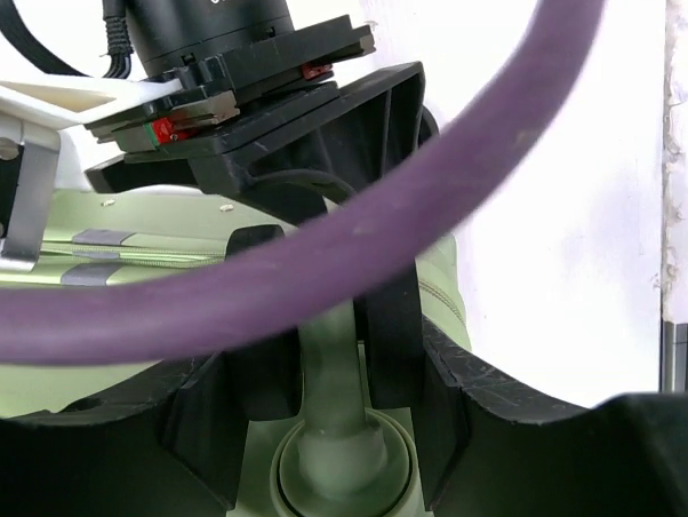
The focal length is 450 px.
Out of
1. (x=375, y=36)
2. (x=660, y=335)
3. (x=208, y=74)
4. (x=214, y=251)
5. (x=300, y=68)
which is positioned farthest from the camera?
(x=660, y=335)

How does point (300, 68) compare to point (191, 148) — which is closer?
point (191, 148)

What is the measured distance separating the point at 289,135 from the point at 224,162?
24 millimetres

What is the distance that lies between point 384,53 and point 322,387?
0.230 metres

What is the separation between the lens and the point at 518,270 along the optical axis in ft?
1.088

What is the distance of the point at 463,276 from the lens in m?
0.344

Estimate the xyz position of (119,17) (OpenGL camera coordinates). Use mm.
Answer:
(-71, 76, -143)

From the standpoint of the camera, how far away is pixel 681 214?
287mm

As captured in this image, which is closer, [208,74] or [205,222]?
[208,74]

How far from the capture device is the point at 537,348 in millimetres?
360

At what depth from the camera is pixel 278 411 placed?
10.3 centimetres

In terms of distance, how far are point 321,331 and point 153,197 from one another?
25.0cm

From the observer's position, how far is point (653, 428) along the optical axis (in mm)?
32

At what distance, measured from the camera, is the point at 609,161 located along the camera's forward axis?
0.927 ft

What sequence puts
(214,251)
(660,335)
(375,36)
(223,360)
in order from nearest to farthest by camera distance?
1. (223,360)
2. (214,251)
3. (375,36)
4. (660,335)

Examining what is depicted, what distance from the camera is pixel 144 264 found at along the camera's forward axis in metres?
0.232

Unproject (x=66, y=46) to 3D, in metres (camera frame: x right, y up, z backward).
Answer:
(-0.200, 0.153, -0.325)

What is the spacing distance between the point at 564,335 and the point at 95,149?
403mm

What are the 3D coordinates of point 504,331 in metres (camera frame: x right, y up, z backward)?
(0.130, -0.059, -0.359)

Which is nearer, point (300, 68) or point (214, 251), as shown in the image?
point (300, 68)

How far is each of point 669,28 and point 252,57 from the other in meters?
0.242

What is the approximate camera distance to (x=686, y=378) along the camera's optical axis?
0.344 meters
